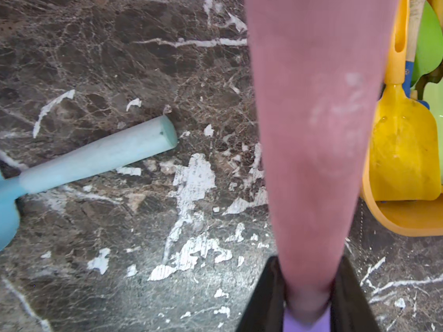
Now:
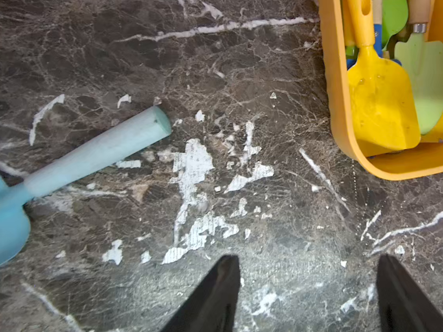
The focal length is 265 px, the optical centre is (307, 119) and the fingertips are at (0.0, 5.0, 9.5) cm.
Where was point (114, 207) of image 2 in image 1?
[107, 214]
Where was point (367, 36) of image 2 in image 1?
[397, 74]
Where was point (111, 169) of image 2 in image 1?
[110, 174]
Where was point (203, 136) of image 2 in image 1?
[209, 152]
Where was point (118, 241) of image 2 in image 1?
[106, 250]
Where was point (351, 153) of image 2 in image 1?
[361, 193]
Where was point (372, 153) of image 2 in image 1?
[385, 197]
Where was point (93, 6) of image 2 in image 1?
[117, 3]
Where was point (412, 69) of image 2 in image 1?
[440, 113]
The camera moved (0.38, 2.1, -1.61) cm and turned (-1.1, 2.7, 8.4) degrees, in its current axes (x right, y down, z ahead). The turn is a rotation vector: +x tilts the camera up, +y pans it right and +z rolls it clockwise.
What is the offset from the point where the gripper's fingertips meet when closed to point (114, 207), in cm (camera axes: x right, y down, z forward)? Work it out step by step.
Same point in image 1: (107, 214)
Lens distortion: small
Without the rotation = (107, 214) rotated by (1.1, -2.7, -8.4) degrees = (105, 241)
Parallax in y = 241 - 207 = 34 px
Pixels from centre = 241 - 119 = 122 px
Depth = (focal length · move down - pixels from centre · move ahead) / parallax = (265 · 2.1 - 122 · (-1.61)) / 34 = (556.5 - (-196.42)) / 34 = 752.92 / 34 = 22.1 cm
Right of the camera ≈ -16.1 cm
Down from the camera ≈ 6.9 cm
From the fingertips = (right, down, depth) - fingertips = (-16.1, 6.9, 22.1) - (0.0, 5.0, 9.5) = (-16.1, 1.9, 12.6) cm
Would closing now pinch that exact spot? no
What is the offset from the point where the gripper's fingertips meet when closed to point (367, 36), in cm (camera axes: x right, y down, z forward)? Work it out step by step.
Same point in image 1: (397, 74)
Lens distortion: small, but non-square pixels can throw off triangulation
Depth ≈ 24.0 cm
Right of the camera ≈ 5.5 cm
Down from the camera ≈ -7.1 cm
From the fingertips = (right, down, depth) - fingertips = (5.5, -7.1, 24.0) - (0.0, 5.0, 9.5) = (5.5, -12.1, 14.5) cm
Would closing now pinch that exact spot? no
